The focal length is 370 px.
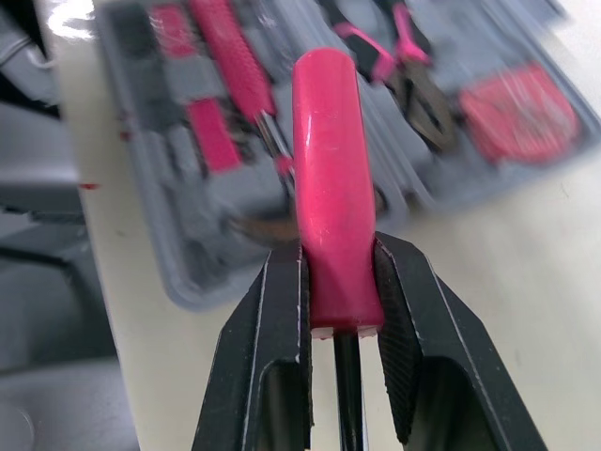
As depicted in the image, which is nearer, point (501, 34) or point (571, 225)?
point (571, 225)

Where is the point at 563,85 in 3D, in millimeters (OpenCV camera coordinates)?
(153, -80, 211)

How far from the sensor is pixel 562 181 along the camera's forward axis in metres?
0.197

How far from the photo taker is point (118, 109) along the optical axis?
211mm

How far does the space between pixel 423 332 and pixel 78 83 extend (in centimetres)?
24.5

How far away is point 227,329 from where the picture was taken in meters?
0.065

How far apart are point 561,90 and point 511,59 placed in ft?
0.117

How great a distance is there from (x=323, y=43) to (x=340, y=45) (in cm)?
1.0

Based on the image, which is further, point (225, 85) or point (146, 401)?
point (225, 85)

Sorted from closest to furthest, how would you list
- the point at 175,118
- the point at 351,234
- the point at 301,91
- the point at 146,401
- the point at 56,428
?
the point at 351,234
the point at 301,91
the point at 146,401
the point at 175,118
the point at 56,428

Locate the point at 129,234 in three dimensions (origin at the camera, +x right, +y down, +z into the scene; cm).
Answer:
(-8.8, 0.5, 18.9)

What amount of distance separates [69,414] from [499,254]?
0.290 m

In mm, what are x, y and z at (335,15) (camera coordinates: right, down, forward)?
(22, -128, 226)

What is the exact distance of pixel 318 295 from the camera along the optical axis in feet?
0.270

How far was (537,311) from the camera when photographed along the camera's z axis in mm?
178

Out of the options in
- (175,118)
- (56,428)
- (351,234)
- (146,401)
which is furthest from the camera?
(56,428)

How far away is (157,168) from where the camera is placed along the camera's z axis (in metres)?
0.187

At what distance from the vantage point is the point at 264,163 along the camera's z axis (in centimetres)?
19.0

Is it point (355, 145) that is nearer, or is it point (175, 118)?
point (355, 145)

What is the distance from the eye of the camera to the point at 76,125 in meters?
0.211

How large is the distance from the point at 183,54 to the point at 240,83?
4.0cm

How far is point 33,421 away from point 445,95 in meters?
0.320

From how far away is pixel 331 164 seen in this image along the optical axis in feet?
0.317
